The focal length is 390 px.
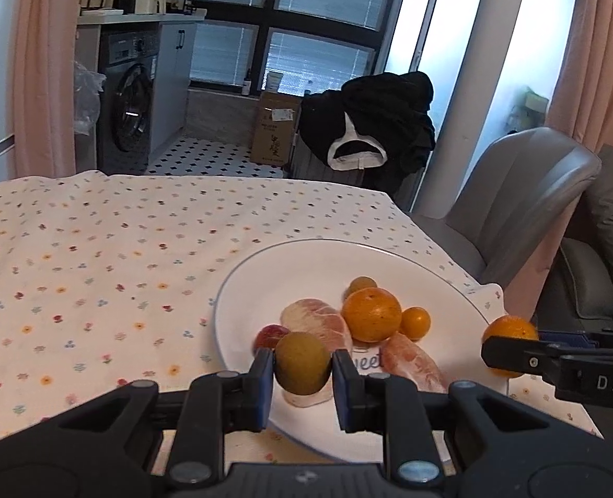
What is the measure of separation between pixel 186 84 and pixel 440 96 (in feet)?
5.983

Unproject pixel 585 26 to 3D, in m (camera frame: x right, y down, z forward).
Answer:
(0.800, -0.654, 0.765)

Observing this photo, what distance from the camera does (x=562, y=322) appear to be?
108.6cm

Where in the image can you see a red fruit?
(269, 335)

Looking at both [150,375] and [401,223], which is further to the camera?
[401,223]

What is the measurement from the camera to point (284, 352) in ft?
0.467

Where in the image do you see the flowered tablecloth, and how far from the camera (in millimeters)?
(47, 257), 286 millimeters

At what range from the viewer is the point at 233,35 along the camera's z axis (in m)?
2.403

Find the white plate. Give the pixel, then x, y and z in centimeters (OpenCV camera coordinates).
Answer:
[252, 277], at (-3.9, 2.0, 27.6)

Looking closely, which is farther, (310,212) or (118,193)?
(310,212)

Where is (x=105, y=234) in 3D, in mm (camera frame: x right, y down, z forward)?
(-187, -15, 328)

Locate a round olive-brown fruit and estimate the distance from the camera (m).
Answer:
(303, 361), 0.139 m

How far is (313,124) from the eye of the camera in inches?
44.86

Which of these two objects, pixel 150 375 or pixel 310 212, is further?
pixel 310 212

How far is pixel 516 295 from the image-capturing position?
1125 mm

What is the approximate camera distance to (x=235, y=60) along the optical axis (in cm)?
250.0

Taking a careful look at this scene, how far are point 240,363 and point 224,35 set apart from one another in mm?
2750

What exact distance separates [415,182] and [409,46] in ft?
3.353

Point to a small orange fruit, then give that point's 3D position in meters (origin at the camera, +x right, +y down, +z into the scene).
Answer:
(415, 322), at (0.083, 0.055, 0.285)

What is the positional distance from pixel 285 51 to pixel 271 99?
43.7 cm

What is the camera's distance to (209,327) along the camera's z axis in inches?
10.55

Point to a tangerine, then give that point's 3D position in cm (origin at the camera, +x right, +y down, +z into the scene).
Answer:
(371, 313), at (4.6, 4.5, 26.8)

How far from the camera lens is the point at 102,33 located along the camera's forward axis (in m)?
1.174
